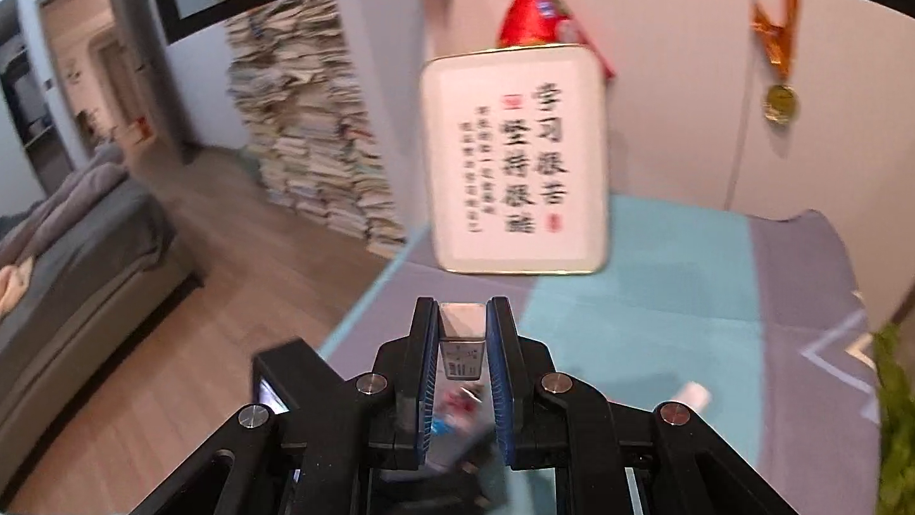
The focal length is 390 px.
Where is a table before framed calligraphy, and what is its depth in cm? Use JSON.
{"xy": [515, 168], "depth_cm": 40.8}
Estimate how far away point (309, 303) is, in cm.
118.1
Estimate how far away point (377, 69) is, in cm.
77.5
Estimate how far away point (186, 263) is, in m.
1.242
